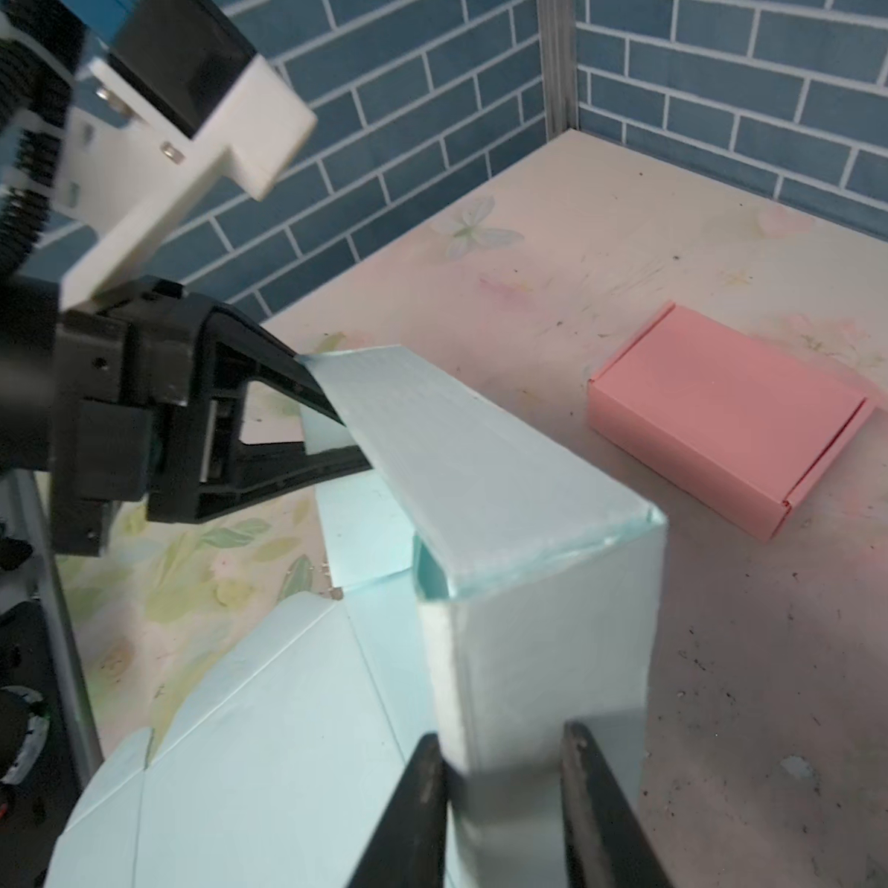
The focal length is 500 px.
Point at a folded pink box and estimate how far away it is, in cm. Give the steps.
Pixel: (729, 417)
Endpoints: (628, 344), (823, 475)
Size in pixels = sqrt((823 - 628)**2 + (475 - 344)**2) = 235 px
Physical size ~ 15.0 cm
Distance = focal length * physical size / size in pixels = 500 * 15.0 / 235 = 31.9 cm
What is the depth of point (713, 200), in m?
0.53
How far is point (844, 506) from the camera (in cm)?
33.0
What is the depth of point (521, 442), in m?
0.11
